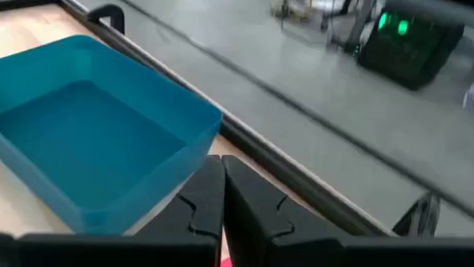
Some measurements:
How far does the hand need to go straight ahead to be even with the teal tray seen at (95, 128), in inches? Return JSON.
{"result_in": 11.2}
Which side would I find the teal tray on relative to my fingers, left or right? Return JSON.
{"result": "left"}
